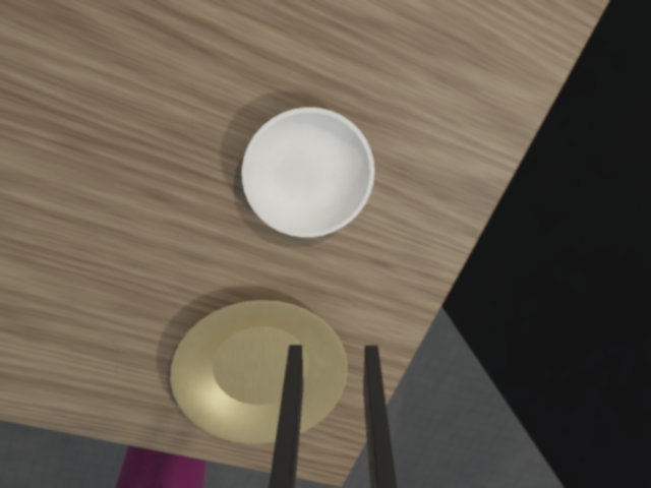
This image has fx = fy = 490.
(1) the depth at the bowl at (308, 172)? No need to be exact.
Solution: 0.36 m
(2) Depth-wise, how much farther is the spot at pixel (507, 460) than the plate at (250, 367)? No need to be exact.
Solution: 1.09 m
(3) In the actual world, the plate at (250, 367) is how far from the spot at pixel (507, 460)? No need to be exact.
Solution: 1.37 m
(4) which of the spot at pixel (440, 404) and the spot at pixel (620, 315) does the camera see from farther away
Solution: the spot at pixel (440, 404)
